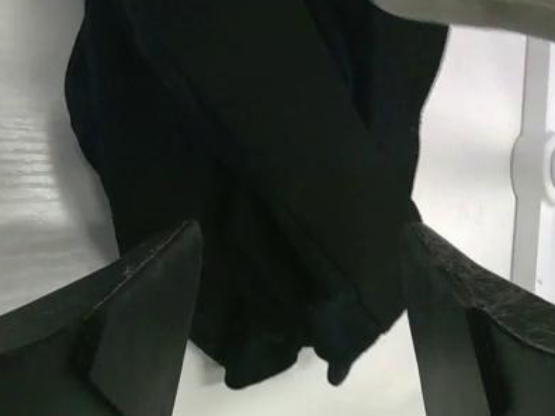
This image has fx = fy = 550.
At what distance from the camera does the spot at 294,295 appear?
19.4cm

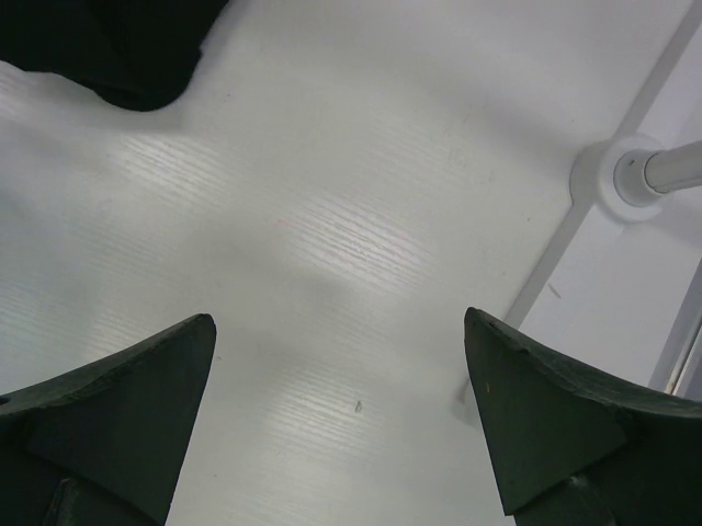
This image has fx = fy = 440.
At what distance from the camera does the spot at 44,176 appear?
23.8cm

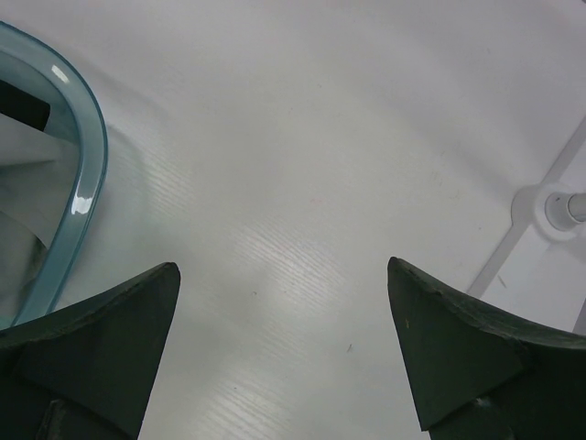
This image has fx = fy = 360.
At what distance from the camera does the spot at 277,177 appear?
29.6cm

